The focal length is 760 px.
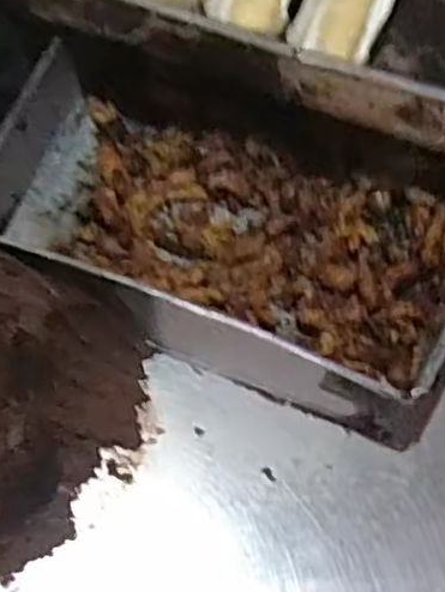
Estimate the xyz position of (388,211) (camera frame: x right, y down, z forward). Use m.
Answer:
(0.132, -0.063, 0.654)

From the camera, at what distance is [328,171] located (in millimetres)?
750

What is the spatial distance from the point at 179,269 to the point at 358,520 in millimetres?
231

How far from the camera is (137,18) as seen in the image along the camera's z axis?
0.62m

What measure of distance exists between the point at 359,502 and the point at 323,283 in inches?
6.83

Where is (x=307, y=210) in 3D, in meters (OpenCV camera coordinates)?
(0.067, -0.065, 0.649)

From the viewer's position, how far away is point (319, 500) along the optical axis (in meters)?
0.53

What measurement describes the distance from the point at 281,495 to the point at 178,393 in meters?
0.11

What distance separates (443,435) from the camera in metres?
0.56

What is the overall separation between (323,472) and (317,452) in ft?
0.05

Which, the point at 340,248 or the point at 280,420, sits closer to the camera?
the point at 280,420

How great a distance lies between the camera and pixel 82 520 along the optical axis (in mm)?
506

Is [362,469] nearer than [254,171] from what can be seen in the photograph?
Yes

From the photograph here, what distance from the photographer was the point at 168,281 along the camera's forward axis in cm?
58.4

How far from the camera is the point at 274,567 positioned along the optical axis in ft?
1.67

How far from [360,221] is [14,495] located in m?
0.35

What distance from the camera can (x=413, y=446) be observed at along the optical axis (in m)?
0.55

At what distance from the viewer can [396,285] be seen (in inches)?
23.70

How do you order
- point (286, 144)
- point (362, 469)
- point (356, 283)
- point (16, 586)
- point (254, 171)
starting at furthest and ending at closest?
point (286, 144) > point (254, 171) > point (356, 283) > point (362, 469) > point (16, 586)

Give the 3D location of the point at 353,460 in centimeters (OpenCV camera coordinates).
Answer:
(9.4, 11.9, 54.3)

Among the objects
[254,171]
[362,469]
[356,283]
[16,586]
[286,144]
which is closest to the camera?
[16,586]

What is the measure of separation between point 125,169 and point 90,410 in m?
0.22

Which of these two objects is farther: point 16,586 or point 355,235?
point 355,235
